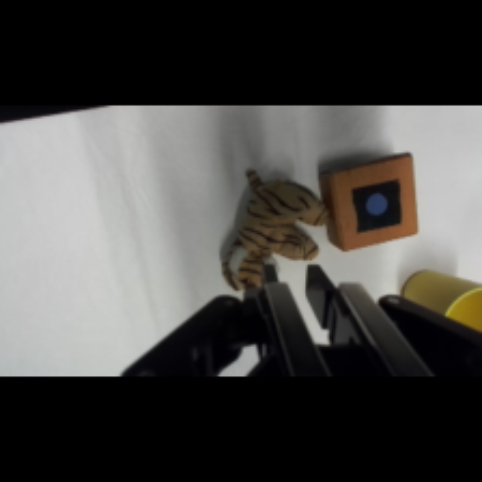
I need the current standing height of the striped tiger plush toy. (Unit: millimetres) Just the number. 60
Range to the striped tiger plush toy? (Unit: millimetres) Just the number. 267
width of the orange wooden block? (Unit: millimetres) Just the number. 89
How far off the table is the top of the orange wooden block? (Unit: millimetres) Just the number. 37
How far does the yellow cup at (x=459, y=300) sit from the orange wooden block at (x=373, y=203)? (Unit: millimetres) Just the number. 130
